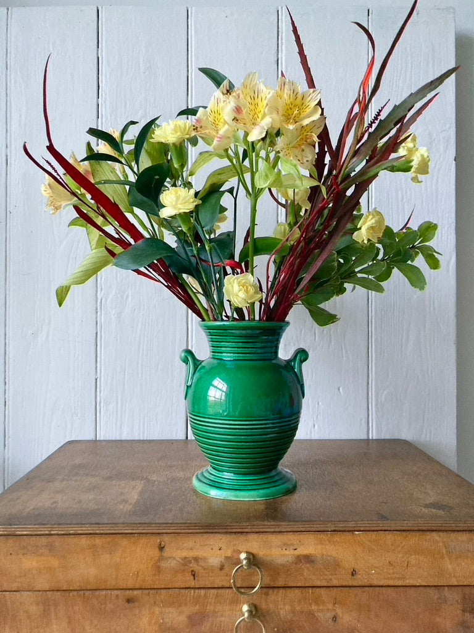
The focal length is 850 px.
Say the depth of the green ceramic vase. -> 0.958m
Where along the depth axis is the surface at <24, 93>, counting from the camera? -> 1.311m
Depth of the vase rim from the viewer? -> 0.966m
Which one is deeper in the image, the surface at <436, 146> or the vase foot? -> The surface at <436, 146>
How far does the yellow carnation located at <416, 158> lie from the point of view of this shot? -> 0.942m
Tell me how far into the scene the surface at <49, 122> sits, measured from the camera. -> 1.307m
